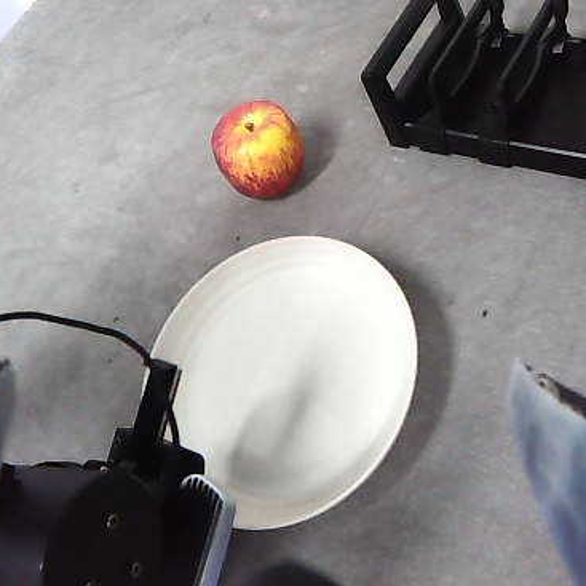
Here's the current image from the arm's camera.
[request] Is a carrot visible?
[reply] No
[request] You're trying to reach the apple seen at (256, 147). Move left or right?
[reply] left
